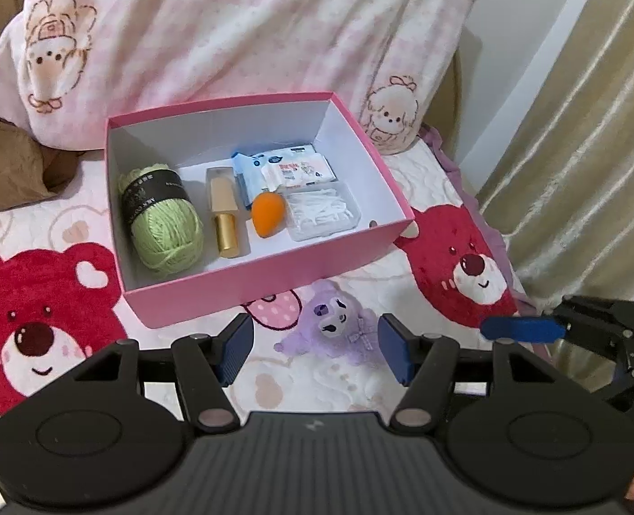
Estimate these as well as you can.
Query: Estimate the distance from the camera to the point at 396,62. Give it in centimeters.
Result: 42.1 centimetres
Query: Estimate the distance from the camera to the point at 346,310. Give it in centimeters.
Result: 35.2 centimetres
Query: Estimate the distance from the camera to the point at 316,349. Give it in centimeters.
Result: 35.6 centimetres
